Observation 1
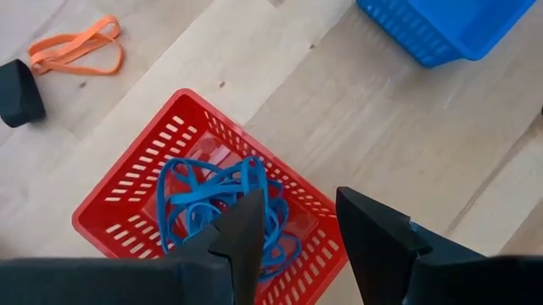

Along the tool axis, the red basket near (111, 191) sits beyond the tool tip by 6.5cm.
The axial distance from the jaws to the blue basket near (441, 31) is 10.7cm.
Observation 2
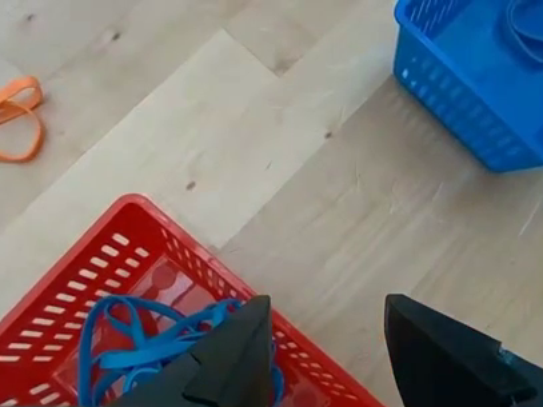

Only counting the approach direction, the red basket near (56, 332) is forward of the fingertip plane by 8.2cm.
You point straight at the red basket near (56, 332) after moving 12.1cm to the left and 5.5cm down.
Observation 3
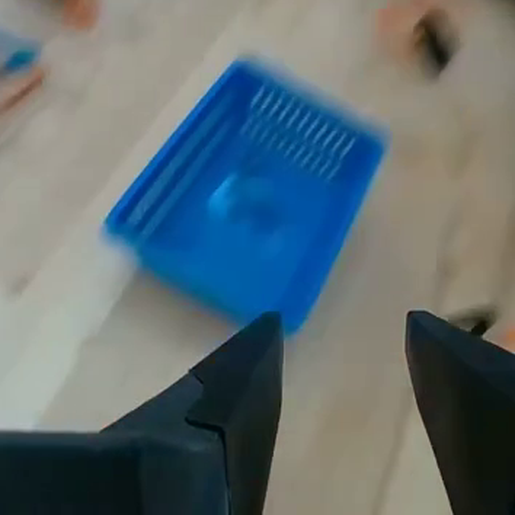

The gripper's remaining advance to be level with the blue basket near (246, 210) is 21.8cm.
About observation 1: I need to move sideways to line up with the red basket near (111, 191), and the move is 11.8cm to the left.
